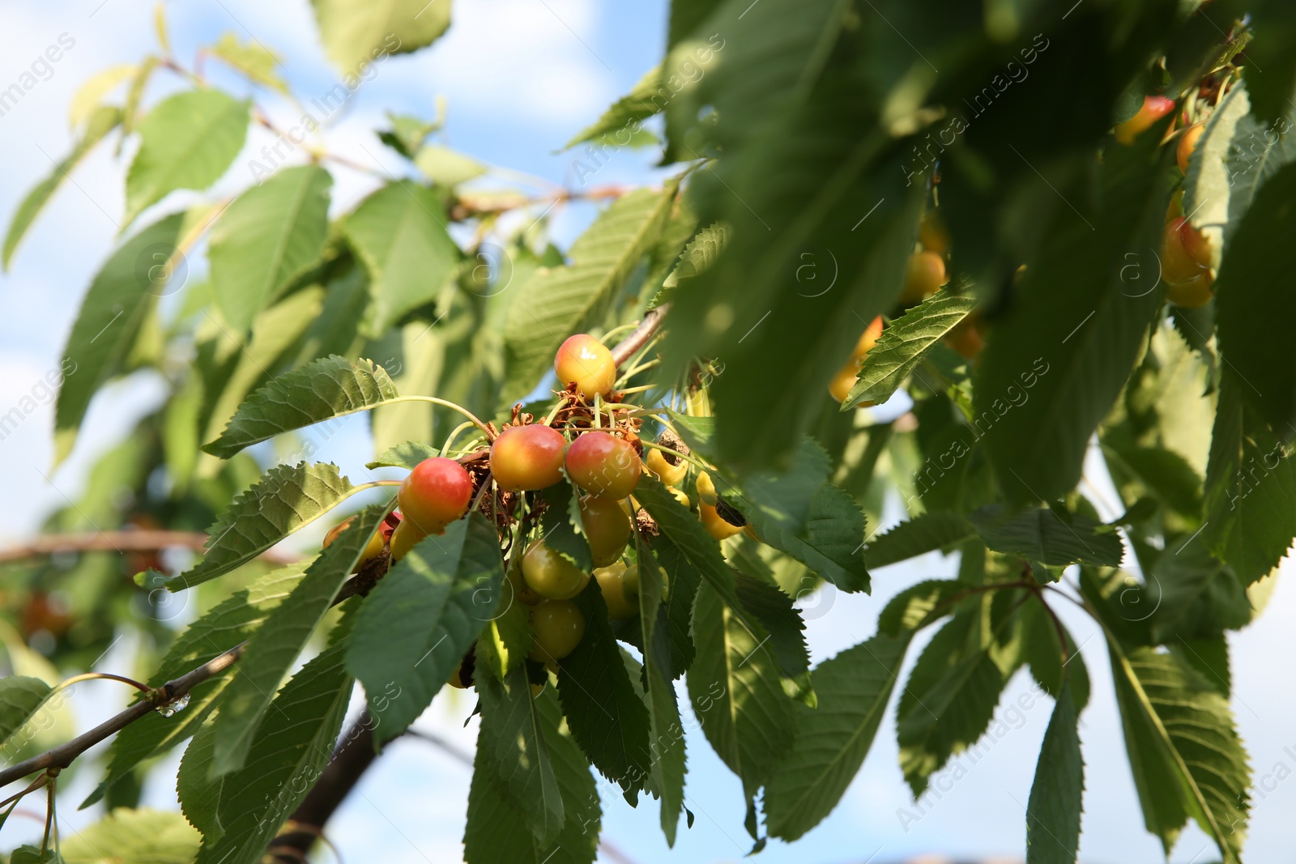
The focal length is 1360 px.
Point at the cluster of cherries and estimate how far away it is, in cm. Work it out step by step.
Location: (546, 470)
Opposite edges: (363, 563), (686, 451)
Apparent span = sqrt((686 - 363)^2 + (563 - 451)^2) = 342 px
True span ≈ 8.8 cm
Distance = focal length * true span / apparent span = 1360 * 8.8 / 342 = 35.0 cm
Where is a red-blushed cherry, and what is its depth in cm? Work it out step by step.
Location: (436, 494)
Opposite edges: (403, 524), (462, 466)
Apparent span = sqrt((462 - 403)^2 + (524 - 466)^2) = 83 px
True span ≈ 2.1 cm
Distance = focal length * true span / apparent span = 1360 * 2.1 / 83 = 34.4 cm
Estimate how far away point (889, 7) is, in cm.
21.2
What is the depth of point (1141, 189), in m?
0.254
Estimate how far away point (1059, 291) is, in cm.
23.8
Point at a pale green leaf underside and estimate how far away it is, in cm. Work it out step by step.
Location: (304, 401)
Opposite edges: (202, 447), (386, 372)
Apparent span = sqrt((386 - 202)^2 + (447 - 372)^2) = 199 px
True span ≈ 5.4 cm
Distance = focal length * true span / apparent span = 1360 * 5.4 / 199 = 36.9 cm
